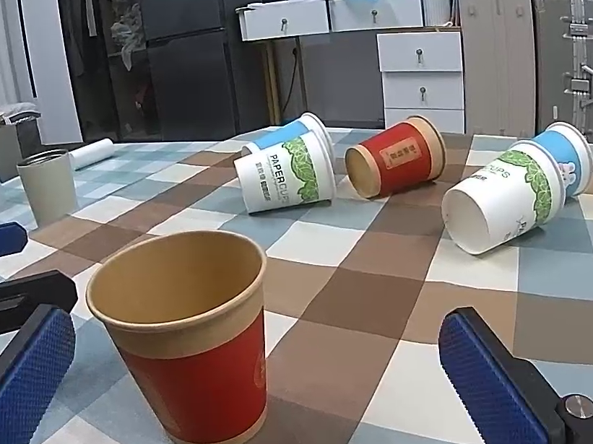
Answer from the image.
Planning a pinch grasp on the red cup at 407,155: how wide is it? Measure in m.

I'd put it at 0.061 m.

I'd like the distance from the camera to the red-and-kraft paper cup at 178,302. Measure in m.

I'd estimate 0.207 m.

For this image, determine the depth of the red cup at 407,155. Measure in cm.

About 41.0 cm.

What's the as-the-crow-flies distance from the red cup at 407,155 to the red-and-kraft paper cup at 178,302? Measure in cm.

About 28.7 cm, straight-line.

